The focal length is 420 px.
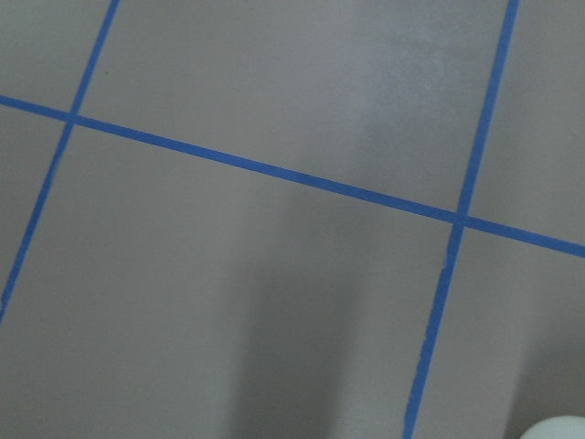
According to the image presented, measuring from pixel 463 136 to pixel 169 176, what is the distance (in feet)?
0.931

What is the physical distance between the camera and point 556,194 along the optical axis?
371 millimetres

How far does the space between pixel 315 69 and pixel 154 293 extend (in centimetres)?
26.9

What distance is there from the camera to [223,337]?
390 mm

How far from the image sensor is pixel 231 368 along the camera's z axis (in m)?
0.385

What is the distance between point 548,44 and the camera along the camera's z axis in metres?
0.390

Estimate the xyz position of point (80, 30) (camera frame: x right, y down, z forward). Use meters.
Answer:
(-0.232, -0.204, 0.459)

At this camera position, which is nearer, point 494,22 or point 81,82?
point 494,22

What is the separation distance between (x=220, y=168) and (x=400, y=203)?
175mm

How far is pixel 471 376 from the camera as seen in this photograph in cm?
35.8

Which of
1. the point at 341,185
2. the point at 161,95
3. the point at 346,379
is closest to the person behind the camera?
the point at 346,379

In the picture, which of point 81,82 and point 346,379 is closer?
point 346,379

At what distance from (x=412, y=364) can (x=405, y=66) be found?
10.83 inches

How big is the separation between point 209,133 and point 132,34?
145 mm

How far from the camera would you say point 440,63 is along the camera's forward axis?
0.401 m

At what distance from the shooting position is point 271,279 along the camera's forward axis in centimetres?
39.2

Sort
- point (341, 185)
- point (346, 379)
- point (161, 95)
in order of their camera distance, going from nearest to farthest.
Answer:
point (346, 379)
point (341, 185)
point (161, 95)

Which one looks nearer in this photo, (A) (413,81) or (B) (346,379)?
(B) (346,379)

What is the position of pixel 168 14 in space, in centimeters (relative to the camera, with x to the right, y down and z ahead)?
(-13.3, -21.6, 44.8)

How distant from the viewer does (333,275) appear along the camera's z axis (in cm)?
38.5

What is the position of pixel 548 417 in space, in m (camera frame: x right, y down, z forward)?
(0.210, 0.164, 0.346)

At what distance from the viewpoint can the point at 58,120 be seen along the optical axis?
446 mm

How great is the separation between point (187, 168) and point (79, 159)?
0.118m
